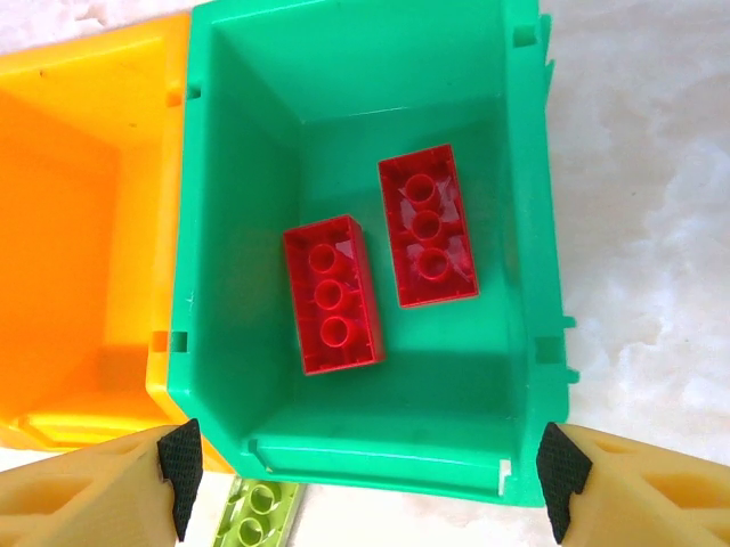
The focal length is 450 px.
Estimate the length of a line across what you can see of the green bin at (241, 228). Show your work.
Physical span: about 12.1 cm
Edges: (177, 234), (556, 255)
Span in pixels = sqrt((556 - 177)^2 + (255 - 234)^2) = 380 px
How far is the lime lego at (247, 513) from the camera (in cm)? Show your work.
Physical span: about 3.5 cm
Edges: (222, 511), (294, 518)
Span in pixels = sqrt((294 - 222)^2 + (518 - 511)^2) = 72 px
Depth = focal length * physical span / span in pixels = 450 * 3.5 / 72 = 21.9 cm
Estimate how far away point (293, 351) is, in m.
0.218
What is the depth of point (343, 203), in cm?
22.4
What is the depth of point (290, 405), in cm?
21.4
